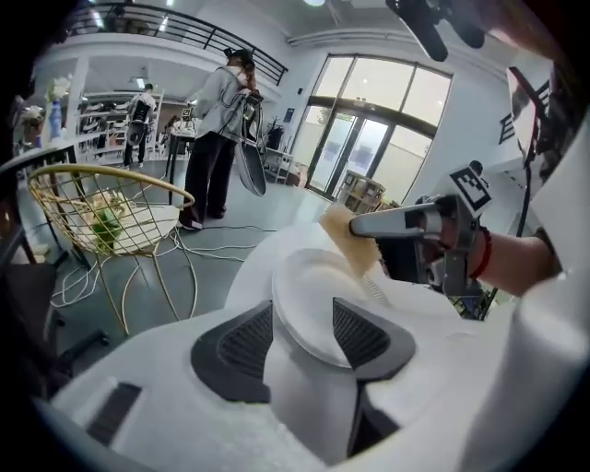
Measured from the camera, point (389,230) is 0.14 m away.
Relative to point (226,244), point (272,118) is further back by 2.46 m.
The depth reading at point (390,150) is 2.76 m.
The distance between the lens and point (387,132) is 2.62 m.
